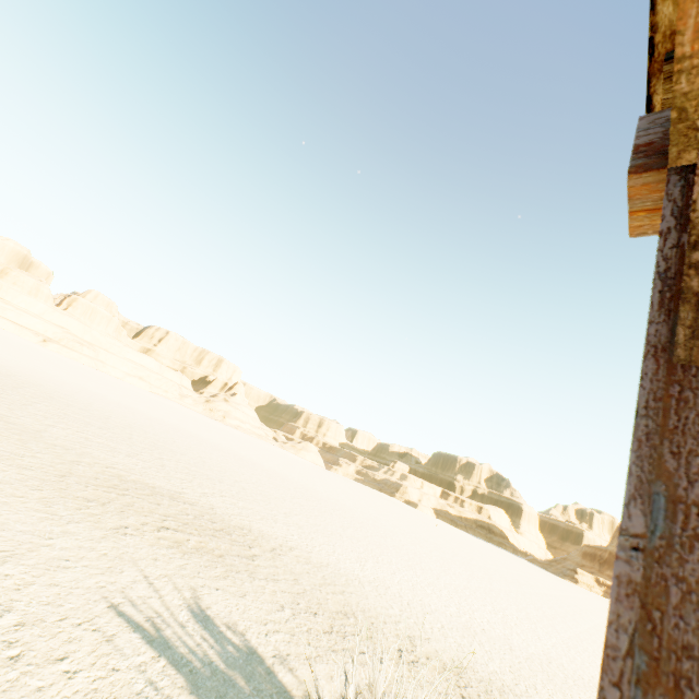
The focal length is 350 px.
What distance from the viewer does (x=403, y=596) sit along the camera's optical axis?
9.36 metres

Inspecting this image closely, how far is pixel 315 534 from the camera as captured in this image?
1210 cm

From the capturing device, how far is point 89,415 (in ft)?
51.8

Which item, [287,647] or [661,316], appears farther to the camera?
[287,647]

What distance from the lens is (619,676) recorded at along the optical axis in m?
0.38

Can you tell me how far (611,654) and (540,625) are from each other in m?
18.5

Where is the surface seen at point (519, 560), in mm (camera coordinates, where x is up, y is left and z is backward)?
(-39985, -32133, -66125)

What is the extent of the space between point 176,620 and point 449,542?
3851 cm

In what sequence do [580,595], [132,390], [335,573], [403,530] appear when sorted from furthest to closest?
1. [132,390]
2. [580,595]
3. [403,530]
4. [335,573]

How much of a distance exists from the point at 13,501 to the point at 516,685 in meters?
9.43

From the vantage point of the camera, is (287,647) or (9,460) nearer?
(287,647)

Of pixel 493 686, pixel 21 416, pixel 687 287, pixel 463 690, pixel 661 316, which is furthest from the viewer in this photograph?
pixel 21 416

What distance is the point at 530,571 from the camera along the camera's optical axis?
4875cm

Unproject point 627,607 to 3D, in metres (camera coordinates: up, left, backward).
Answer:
(-0.30, -0.32, -0.40)

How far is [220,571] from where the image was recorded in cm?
600

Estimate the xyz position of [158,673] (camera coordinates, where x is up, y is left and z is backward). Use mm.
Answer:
(-3058, 1800, -3301)

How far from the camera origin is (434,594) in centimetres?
1110

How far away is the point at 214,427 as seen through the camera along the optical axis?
2343 inches

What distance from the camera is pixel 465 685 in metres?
5.85

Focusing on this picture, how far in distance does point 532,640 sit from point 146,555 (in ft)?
38.9

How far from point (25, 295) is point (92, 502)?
299 feet

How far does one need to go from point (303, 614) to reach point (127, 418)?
755 inches

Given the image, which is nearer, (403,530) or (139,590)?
(139,590)
